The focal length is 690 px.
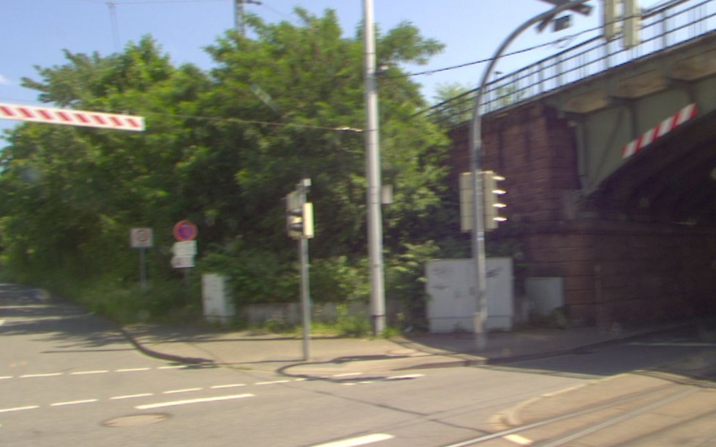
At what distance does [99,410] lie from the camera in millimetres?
8897

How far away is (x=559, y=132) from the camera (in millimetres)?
17953

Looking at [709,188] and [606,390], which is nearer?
[606,390]

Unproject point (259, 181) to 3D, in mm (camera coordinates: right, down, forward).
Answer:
(-2650, -1097, 19816)

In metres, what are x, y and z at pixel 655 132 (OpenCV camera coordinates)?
(6.81, -2.05, 15.19)

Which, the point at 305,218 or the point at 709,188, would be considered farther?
the point at 709,188

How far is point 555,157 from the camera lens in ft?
58.7

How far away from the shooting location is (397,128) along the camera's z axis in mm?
17180

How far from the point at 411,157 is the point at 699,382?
13.6 meters

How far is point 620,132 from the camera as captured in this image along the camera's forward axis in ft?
54.2

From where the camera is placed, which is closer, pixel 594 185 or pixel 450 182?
pixel 594 185

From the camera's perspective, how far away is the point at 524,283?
16842 millimetres

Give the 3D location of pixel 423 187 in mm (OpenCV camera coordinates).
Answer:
(1853, -957, 18998)

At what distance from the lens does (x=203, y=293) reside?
62.9ft

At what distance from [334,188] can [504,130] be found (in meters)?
5.09

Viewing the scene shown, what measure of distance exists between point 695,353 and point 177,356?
393 inches

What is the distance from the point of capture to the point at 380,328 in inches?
629

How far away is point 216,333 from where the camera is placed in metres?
16.9

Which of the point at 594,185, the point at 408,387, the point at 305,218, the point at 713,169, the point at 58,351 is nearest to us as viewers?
the point at 408,387

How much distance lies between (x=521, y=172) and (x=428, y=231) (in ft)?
10.0

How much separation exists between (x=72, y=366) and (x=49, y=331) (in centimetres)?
743

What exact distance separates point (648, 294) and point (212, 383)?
44.4 ft

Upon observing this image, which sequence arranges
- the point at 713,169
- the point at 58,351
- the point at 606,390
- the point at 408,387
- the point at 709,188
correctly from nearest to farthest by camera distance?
the point at 606,390 → the point at 408,387 → the point at 58,351 → the point at 713,169 → the point at 709,188
